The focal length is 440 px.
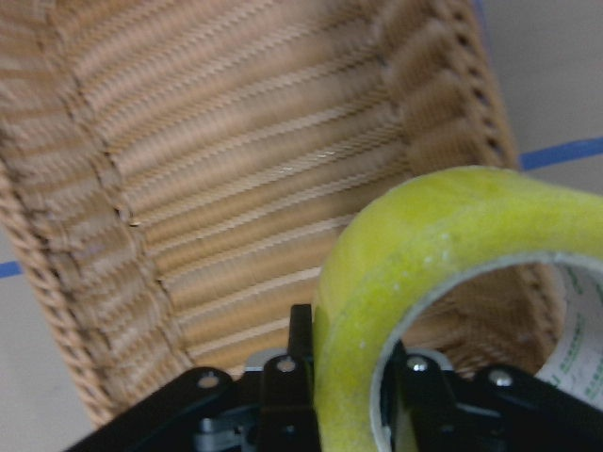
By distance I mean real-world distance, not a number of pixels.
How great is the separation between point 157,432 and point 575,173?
0.873 ft

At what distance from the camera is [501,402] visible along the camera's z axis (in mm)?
102

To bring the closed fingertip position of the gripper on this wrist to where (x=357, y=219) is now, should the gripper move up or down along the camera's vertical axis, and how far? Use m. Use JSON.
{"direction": "up", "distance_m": 0.040}

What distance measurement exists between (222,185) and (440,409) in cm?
20.3

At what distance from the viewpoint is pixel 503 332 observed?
221mm

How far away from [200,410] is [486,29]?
9.70 inches

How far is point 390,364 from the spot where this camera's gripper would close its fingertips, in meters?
0.04

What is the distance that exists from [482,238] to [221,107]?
0.628 ft

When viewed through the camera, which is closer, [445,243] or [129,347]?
[445,243]

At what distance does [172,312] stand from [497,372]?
0.723 ft

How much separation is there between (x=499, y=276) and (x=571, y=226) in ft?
0.36

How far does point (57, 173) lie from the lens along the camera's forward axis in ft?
0.79

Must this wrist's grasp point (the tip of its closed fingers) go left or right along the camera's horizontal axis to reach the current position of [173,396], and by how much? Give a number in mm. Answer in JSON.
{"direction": "left", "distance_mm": 42}

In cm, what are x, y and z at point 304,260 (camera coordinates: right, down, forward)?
(-0.3, 2.2, 27.0)

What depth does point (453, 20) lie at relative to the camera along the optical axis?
198mm

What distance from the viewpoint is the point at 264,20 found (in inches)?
9.67

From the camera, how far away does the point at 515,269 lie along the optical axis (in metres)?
0.19

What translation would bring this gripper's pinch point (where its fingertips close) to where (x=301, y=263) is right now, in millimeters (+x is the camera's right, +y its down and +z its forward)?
(-17, -15, 112)

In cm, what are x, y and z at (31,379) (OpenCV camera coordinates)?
(-19.9, 11.2, 31.4)

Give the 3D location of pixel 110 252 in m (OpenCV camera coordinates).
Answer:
(-0.114, 0.016, 0.254)

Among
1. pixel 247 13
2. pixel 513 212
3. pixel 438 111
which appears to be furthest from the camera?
pixel 247 13

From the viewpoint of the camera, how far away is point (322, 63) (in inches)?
9.75

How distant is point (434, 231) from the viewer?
10.7 cm

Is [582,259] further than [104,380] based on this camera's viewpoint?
No

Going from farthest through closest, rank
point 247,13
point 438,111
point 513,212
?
point 247,13, point 438,111, point 513,212

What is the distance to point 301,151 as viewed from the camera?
25.8cm
